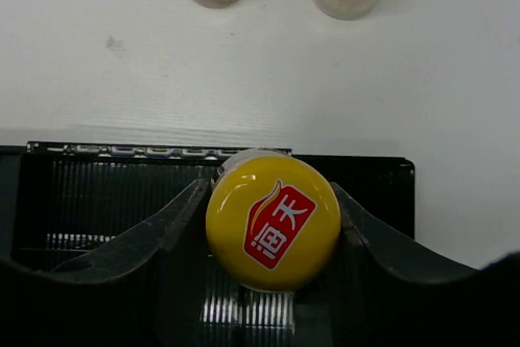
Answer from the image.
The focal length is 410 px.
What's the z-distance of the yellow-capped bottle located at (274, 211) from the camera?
Roughly 9.7 cm
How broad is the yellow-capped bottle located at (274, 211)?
Roughly 3.2 cm
